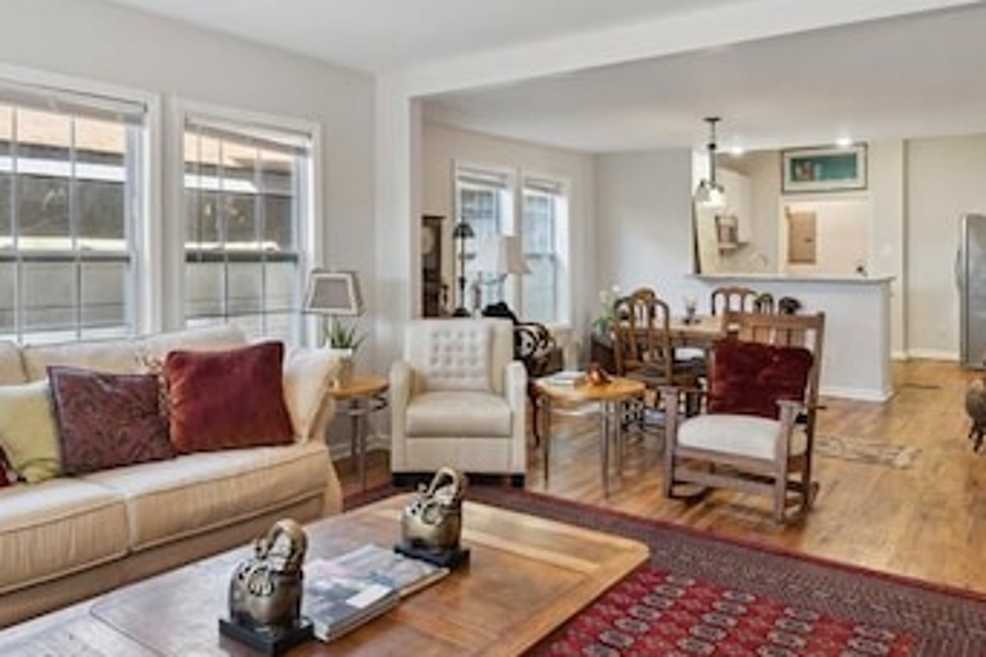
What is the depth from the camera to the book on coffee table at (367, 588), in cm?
189.7
